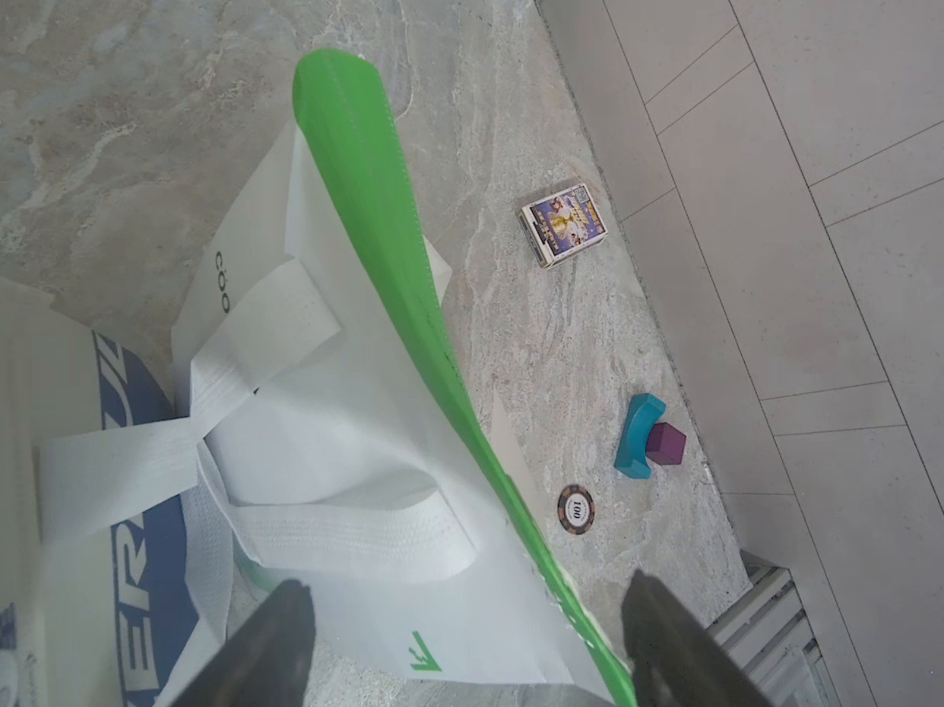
> Tell the distance of the fingers tips to the green-and-white bag at 348,443.
Approx. 78 millimetres
